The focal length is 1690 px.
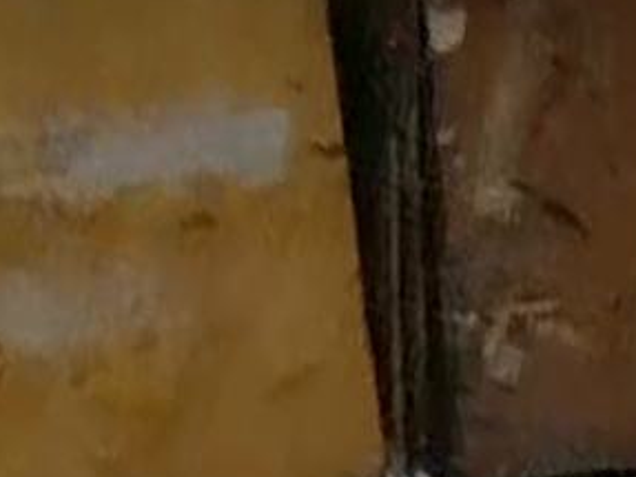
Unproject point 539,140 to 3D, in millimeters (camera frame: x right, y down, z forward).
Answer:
(127, -56, 963)

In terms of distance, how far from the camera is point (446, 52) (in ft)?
3.18

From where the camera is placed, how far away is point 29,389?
3.556 feet

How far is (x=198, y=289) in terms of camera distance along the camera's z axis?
3.525 ft

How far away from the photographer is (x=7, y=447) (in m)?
1.09

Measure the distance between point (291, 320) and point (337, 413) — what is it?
0.07 m

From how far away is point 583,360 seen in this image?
3.556ft

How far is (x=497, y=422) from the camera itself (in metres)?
1.09

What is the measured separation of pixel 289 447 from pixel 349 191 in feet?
0.56

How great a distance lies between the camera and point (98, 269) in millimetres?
1075

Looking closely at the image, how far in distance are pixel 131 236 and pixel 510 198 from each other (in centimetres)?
24.2

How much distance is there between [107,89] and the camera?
1.05 metres

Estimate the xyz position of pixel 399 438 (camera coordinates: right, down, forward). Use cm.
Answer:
(5.3, 13.0, 109.4)

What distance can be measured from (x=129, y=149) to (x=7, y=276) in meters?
0.11

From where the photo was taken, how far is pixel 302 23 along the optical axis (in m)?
1.02

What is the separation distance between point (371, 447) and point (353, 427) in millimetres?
18

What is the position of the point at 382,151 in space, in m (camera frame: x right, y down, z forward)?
(0.039, -0.053, 1.027)

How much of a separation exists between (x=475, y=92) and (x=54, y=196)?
0.28 m
